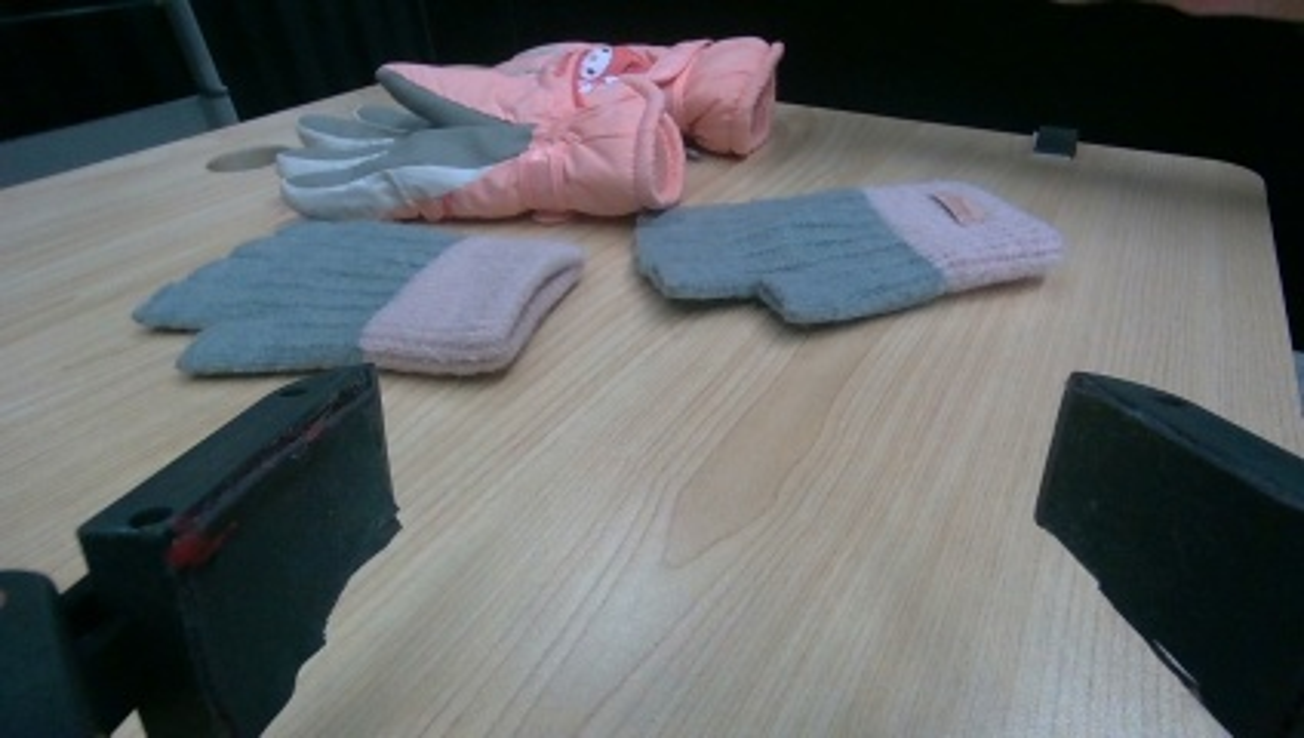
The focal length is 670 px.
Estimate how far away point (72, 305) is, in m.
0.271
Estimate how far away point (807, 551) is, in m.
0.160
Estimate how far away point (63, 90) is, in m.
1.287
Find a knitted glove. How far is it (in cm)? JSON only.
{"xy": [844, 253], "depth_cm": 26.2}
